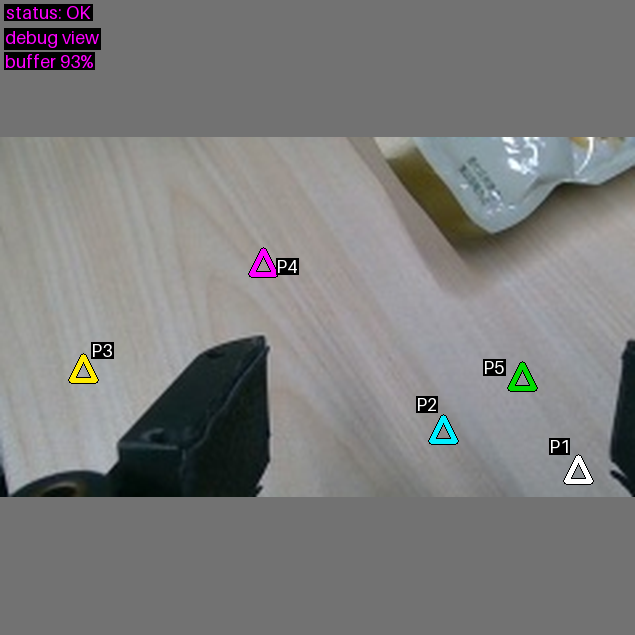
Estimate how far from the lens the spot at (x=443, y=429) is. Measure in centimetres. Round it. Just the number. 14
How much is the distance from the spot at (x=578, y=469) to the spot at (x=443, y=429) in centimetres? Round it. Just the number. 3
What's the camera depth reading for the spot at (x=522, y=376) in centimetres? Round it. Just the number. 14
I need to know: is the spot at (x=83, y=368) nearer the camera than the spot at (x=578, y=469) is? no
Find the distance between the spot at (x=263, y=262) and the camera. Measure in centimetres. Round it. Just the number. 18
